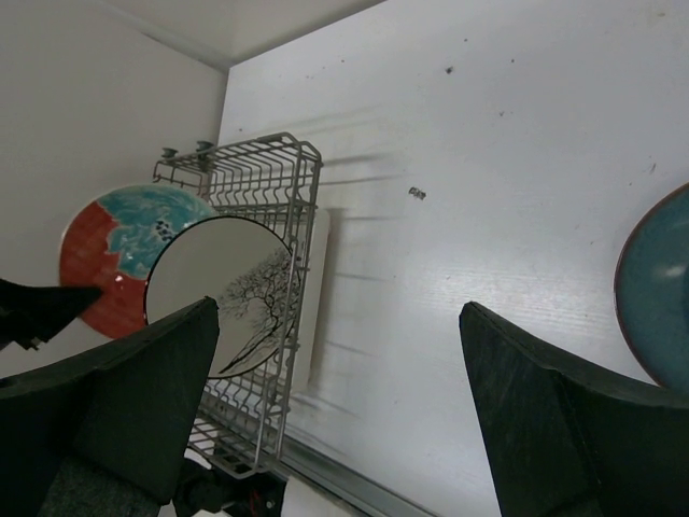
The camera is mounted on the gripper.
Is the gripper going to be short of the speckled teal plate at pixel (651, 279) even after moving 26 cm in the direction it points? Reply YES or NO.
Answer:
NO.
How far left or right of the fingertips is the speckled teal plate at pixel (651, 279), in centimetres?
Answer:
Right by 26.7 cm.
